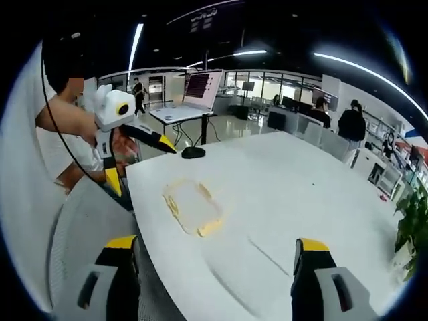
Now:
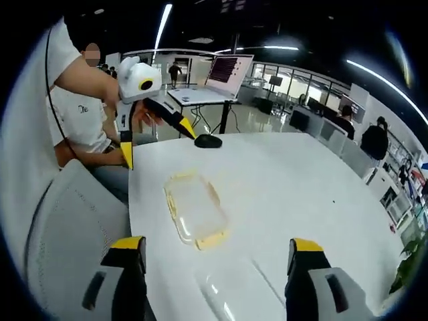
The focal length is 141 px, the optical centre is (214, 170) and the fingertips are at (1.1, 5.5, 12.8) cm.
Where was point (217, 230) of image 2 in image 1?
[214, 219]
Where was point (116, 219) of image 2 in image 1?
[125, 223]
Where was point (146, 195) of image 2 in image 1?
[147, 202]
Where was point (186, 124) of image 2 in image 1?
[167, 142]
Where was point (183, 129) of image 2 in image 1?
[166, 147]
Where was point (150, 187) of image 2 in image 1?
[149, 196]
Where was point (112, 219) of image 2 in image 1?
[122, 223]
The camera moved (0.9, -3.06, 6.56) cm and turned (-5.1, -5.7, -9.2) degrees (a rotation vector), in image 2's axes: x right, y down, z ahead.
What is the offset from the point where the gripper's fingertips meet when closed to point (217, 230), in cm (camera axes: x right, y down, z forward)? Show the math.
Same point in image 1: (214, 219)
Lens distortion: too large to triangulate
Estimated depth ≈ 26.5 cm
Right of the camera ≈ 0.6 cm
Down from the camera ≈ 12.1 cm
From the fingertips = (right, down, depth) − fingertips = (0.6, 12.1, 26.5) − (1.1, 5.5, 12.8) = (-0.5, 6.6, 13.7) cm
Between the fingers? no
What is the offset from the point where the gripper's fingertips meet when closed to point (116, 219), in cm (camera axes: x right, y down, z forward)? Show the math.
Same point in image 1: (125, 223)
Lens distortion: too large to triangulate
Estimated depth ≈ 22.1 cm
Right of the camera ≈ -19.9 cm
Down from the camera ≈ 9.8 cm
From the fingertips = (right, down, depth) − fingertips = (-19.9, 9.8, 22.1) − (1.1, 5.5, 12.8) = (-21.0, 4.3, 9.3) cm
Between the fingers? no
